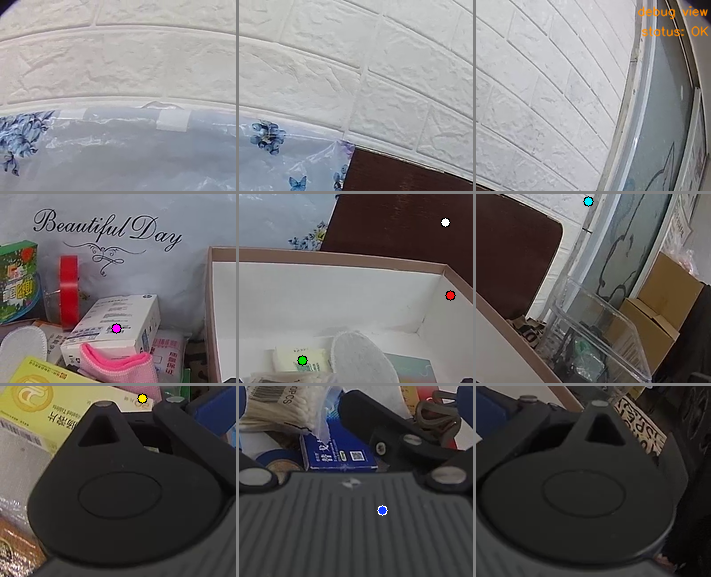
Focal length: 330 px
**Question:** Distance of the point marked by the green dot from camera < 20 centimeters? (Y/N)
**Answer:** N

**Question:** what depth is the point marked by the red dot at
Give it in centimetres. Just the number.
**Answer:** 41.3

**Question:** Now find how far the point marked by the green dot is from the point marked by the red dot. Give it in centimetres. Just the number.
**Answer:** 20.3

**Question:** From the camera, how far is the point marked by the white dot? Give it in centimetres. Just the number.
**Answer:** 41.3

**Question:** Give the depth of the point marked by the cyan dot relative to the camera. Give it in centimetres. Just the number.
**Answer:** 62.4

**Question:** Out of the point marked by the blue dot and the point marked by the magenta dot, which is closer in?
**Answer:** point marked by the blue dot

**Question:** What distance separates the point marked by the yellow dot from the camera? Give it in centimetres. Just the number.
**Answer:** 19.9

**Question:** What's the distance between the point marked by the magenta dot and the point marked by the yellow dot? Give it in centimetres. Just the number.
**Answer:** 6.9

